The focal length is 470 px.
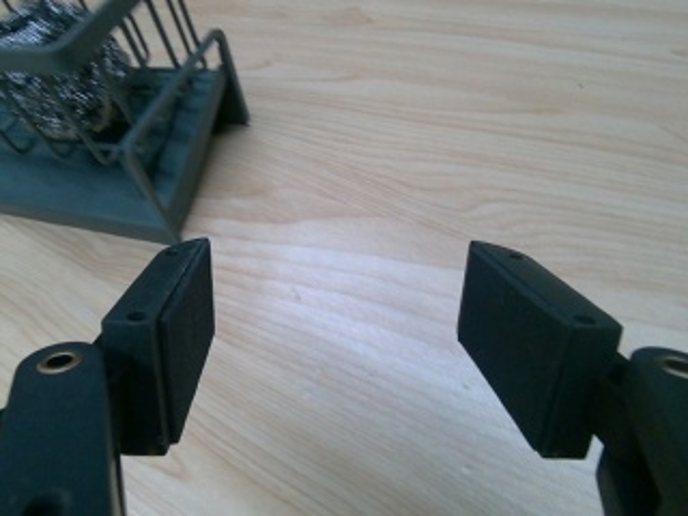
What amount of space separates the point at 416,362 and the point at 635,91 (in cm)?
18.6

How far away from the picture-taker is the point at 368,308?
7.60 inches

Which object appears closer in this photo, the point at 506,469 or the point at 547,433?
the point at 547,433

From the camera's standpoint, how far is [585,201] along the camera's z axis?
0.697 ft

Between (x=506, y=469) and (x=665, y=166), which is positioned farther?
(x=665, y=166)

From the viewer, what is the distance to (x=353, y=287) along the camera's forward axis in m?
0.200

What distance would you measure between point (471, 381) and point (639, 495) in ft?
0.352

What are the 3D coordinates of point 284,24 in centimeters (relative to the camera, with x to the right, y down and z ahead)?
(-4.3, -16.9, 33.4)

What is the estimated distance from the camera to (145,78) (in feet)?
0.757

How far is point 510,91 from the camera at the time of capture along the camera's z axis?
26.1 centimetres

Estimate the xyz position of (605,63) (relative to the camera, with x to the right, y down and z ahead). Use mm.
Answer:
(140, -105, 265)

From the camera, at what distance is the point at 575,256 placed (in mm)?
197

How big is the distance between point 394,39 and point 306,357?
222mm

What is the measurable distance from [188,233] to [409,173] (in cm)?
11.4

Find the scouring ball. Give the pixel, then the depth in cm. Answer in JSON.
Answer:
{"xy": [59, 95], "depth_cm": 17.5}

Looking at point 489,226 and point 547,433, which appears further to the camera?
point 489,226

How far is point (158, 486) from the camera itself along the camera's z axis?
0.527 feet

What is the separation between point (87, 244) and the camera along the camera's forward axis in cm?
23.4
